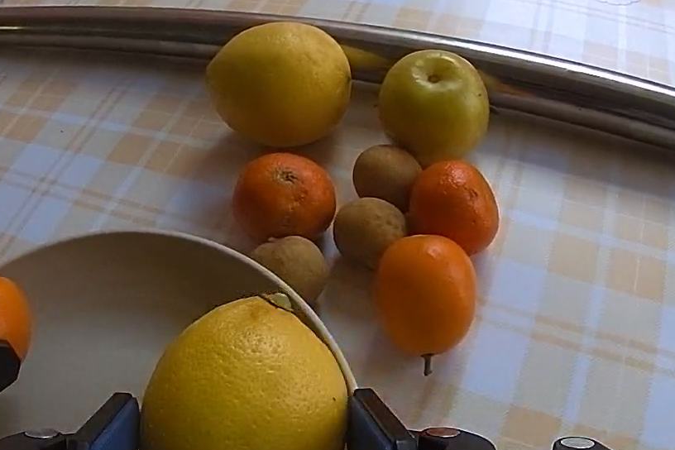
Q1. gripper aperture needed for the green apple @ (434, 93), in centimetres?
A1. 4.5 centimetres.

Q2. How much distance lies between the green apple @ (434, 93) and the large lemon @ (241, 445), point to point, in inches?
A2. 6.3 inches.

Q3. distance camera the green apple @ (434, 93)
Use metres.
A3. 0.223 metres.

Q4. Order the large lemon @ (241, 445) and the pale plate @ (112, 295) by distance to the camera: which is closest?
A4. The large lemon.

